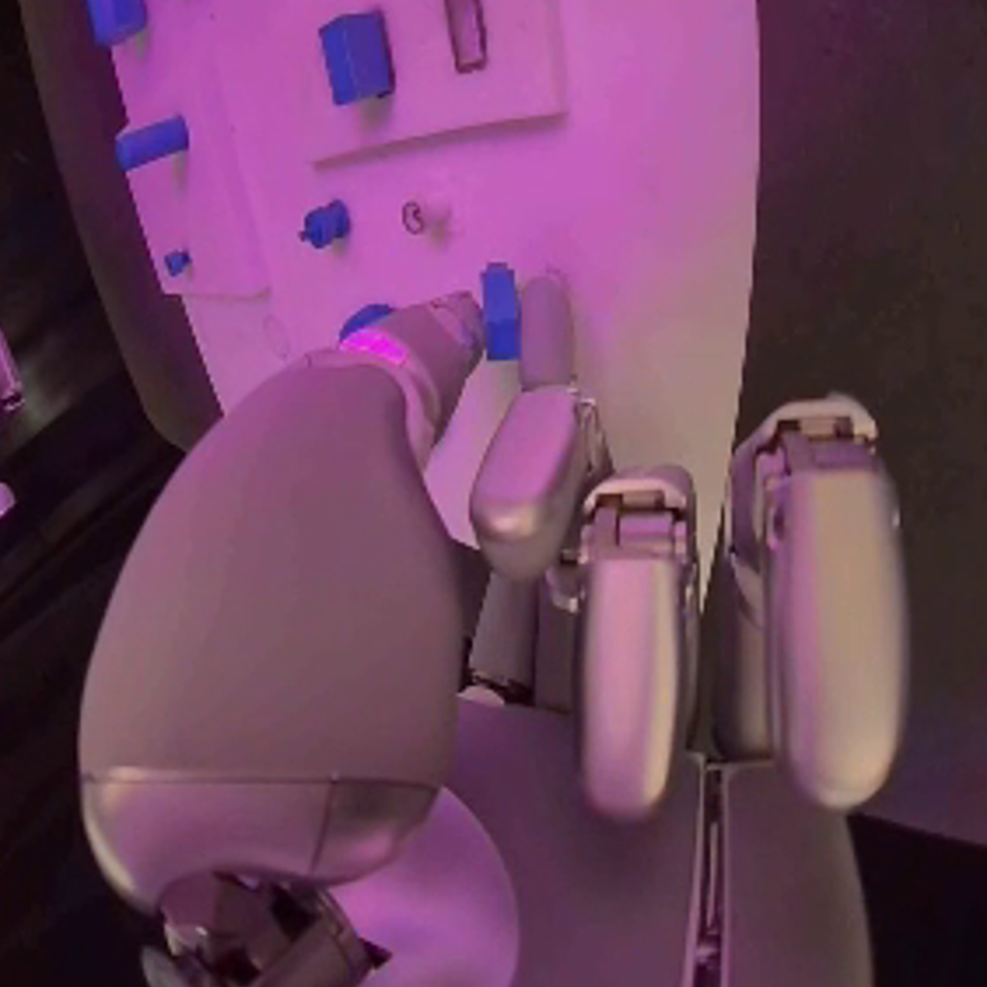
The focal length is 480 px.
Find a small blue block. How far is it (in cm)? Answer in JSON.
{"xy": [355, 47], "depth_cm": 12.8}
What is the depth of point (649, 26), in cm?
9.9
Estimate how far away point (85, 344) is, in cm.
91.5
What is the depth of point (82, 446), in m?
0.949
